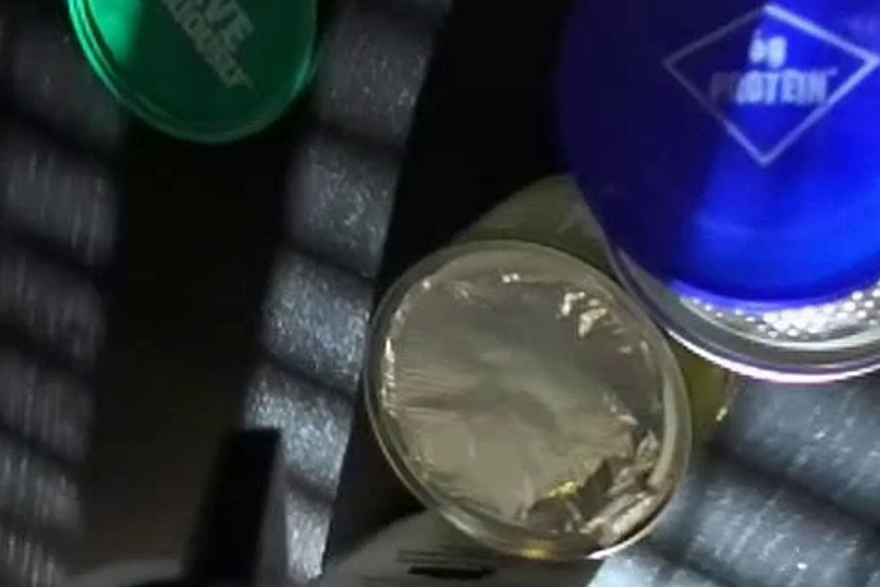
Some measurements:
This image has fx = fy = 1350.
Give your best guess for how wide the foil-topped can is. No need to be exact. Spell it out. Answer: nine centimetres
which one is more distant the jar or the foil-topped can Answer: the foil-topped can
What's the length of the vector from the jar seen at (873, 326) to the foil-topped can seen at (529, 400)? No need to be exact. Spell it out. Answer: nine centimetres
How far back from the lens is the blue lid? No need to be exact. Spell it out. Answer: twenty-one centimetres
